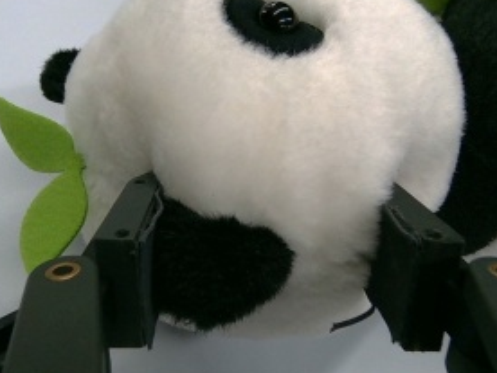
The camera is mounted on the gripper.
The estimated distance from the panda plush near [271, 83] to the leaf near [54, 218] is 76 mm.
In camera coordinates, the panda plush has a depth of 111 mm.
The estimated length of the leaf near [54, 218] is 29 mm.
